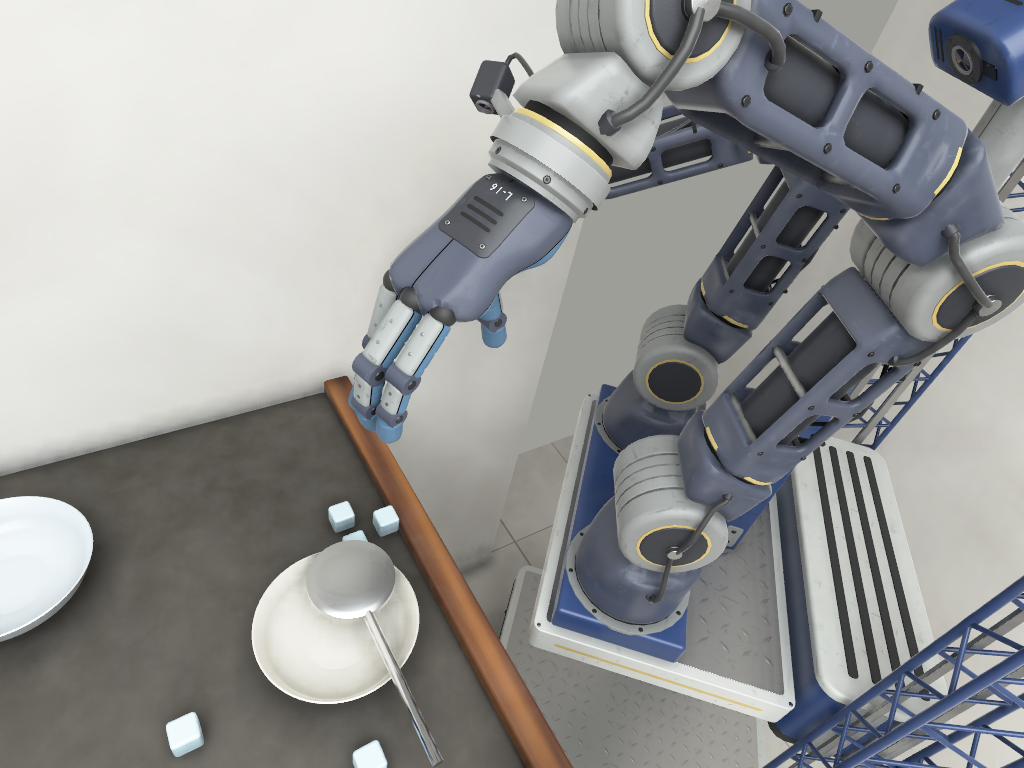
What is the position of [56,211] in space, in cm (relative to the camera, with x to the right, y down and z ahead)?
(-47.2, -17.9, 66.8)

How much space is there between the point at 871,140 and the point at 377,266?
692 mm

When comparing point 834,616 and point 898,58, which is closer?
point 834,616

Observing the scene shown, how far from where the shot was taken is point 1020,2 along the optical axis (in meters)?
0.45

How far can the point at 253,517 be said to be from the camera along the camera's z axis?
2.788 ft

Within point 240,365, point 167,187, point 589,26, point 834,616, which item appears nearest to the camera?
point 589,26

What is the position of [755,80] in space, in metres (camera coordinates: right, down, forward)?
(0.119, -0.149, 0.316)

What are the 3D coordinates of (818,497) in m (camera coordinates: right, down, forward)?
(0.452, 0.167, 0.951)

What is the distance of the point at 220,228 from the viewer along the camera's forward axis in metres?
0.77

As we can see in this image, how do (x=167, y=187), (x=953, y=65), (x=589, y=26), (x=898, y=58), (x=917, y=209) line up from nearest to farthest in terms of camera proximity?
(x=589, y=26) → (x=917, y=209) → (x=953, y=65) → (x=167, y=187) → (x=898, y=58)

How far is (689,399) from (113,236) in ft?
2.40

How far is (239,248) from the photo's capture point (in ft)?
2.63

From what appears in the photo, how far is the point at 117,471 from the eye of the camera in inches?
34.03

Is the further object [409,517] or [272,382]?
[272,382]

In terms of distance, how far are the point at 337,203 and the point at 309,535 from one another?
1.421ft

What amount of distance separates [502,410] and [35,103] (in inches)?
36.21

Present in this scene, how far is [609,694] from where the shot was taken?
1.43 meters

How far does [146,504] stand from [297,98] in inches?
21.36

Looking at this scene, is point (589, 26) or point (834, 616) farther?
point (834, 616)

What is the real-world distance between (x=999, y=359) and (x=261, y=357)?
1.25 meters

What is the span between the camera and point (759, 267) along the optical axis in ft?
2.53

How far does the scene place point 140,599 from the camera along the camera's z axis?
74.8 cm

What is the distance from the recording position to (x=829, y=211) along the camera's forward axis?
2.299ft
